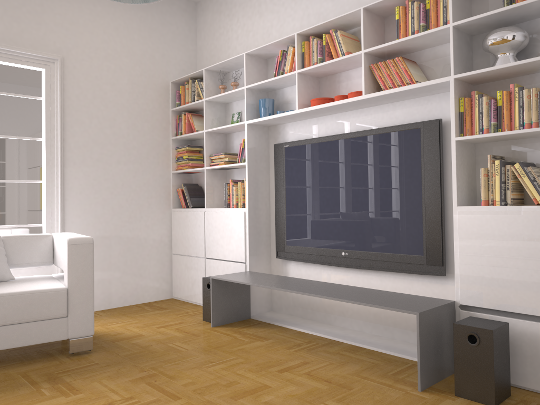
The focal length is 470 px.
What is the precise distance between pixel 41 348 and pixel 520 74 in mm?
3795

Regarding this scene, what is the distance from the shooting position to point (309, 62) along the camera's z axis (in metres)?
3.90

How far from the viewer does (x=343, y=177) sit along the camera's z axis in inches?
149

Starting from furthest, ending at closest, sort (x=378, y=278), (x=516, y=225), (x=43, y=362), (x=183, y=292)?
(x=183, y=292), (x=378, y=278), (x=43, y=362), (x=516, y=225)

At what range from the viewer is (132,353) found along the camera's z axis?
334cm

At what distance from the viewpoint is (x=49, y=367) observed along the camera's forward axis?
10.1 feet

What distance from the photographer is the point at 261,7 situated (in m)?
4.78

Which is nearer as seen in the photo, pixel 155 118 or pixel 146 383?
pixel 146 383

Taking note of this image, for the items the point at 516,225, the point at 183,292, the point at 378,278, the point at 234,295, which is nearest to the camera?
the point at 516,225

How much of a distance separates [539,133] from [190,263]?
3546 mm

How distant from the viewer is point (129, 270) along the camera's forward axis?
4.98 meters

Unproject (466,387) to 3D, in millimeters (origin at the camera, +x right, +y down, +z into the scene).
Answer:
(1042, 1033, 2475)

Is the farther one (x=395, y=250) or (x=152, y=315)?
(x=152, y=315)

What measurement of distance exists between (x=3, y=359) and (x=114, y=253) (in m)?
1.71

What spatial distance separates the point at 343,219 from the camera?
3788mm

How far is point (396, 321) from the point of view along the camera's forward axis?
3516 millimetres

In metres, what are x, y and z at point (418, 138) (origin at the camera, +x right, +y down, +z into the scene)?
(1.05, -0.38, 3.30)

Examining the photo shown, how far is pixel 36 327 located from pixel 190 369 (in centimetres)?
111

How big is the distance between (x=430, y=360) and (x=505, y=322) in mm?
461

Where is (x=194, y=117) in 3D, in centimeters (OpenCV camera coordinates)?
(-83, -83, 517)

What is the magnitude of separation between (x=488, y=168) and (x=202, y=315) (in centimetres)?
272

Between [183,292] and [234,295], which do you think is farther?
[183,292]

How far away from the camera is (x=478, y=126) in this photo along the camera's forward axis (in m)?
2.84
